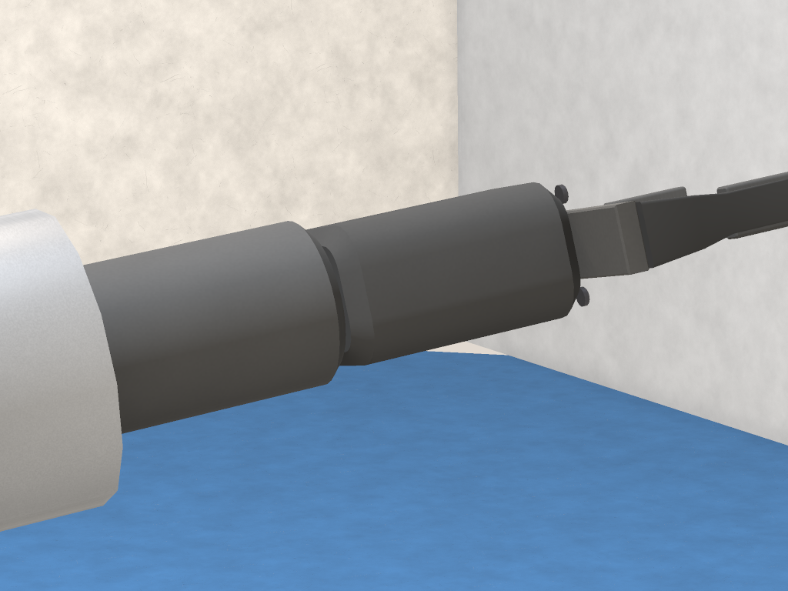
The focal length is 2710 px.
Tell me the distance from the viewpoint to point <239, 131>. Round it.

4.9 m.

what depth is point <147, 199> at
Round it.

4.9 m.

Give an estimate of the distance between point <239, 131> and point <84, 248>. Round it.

0.4 m.

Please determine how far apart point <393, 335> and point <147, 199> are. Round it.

4.2 m.

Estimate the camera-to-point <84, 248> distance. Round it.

4.8 m.

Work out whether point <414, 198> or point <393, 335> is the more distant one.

Point <414, 198>.

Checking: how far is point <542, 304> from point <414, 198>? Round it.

4.5 m.

